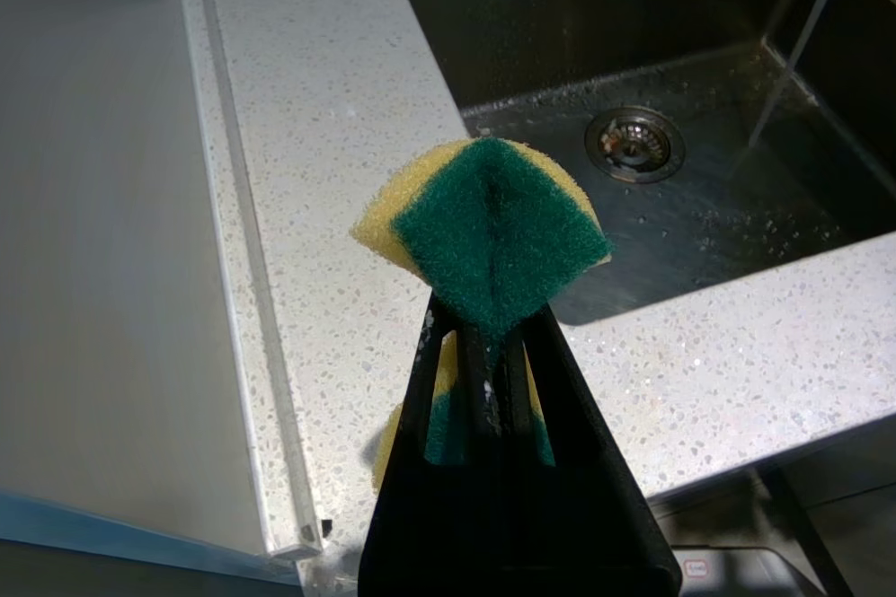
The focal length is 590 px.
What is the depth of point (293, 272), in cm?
36.5
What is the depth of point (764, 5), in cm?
71.3
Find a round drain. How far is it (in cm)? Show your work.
Pixel: (634, 144)
Edges: (585, 144), (683, 144)
Size in pixels = 683 - 585 = 98 px
Real size ≈ 11.8 cm
Depth = focal length * real size / size in pixels = 590 * 11.8 / 98 = 71.0 cm
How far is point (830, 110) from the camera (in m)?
0.695
